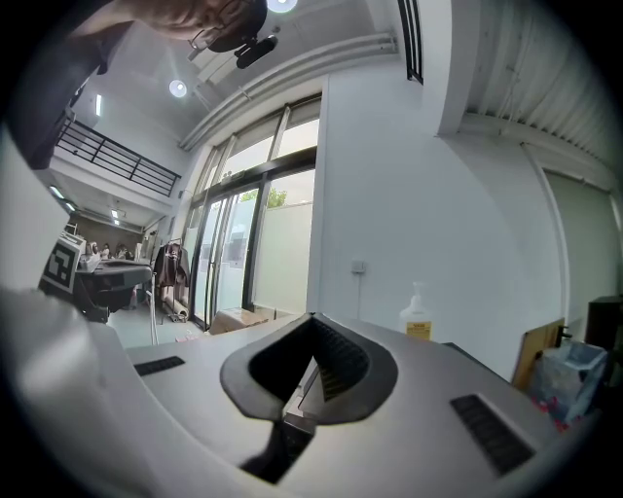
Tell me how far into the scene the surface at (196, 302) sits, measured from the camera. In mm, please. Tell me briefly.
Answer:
Measured from the camera, the surface at (196, 302) is 2268 mm away.
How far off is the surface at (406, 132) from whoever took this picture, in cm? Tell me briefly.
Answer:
Measured from the camera, the surface at (406, 132) is 107.5 cm away.
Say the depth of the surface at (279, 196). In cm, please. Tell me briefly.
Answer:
The distance between the lens and the surface at (279, 196) is 193.7 cm.
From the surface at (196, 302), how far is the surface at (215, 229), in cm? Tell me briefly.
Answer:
Measured in 3D, the distance from the surface at (196, 302) to the surface at (215, 229) is 149.0 cm.
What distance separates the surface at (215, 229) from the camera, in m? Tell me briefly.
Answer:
The z-distance from the camera to the surface at (215, 229) is 2.363 m.
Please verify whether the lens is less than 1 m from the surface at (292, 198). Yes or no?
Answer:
No
